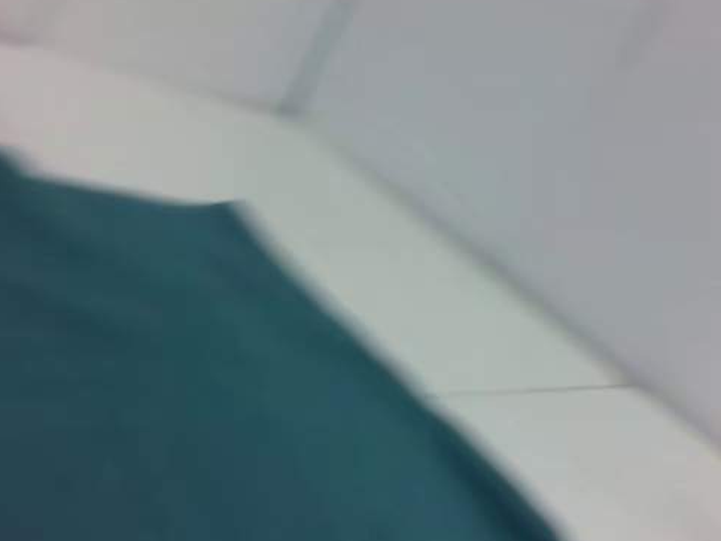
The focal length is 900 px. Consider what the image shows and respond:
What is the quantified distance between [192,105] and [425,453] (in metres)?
0.60

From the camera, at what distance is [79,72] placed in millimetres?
928

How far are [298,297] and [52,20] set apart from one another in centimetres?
47.7

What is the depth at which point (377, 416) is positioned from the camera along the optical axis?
559mm

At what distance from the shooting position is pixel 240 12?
3.564ft

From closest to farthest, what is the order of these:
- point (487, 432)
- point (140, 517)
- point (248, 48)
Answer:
1. point (140, 517)
2. point (487, 432)
3. point (248, 48)

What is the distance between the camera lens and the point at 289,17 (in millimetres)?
1135

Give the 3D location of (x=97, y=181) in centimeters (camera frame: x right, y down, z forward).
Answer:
(-20.1, -6.9, 69.1)

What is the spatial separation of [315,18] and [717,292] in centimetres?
59.7

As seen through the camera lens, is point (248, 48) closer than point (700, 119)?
No

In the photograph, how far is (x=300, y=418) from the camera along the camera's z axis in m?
0.52

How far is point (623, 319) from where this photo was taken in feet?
3.02

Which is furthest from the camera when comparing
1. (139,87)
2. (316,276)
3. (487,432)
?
(139,87)

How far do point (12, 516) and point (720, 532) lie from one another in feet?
1.68

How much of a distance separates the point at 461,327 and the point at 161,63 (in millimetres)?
501

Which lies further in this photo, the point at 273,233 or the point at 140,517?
the point at 273,233

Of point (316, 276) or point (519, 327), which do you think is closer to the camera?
point (316, 276)

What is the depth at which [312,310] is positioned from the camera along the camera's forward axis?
65.6 cm

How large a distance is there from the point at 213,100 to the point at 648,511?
0.69m

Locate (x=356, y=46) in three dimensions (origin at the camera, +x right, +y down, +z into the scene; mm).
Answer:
(-5, -286, 1174)

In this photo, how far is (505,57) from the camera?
40.44 inches

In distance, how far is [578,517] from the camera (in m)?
0.58

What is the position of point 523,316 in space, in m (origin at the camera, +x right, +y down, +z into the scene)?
(0.161, 0.046, 0.909)
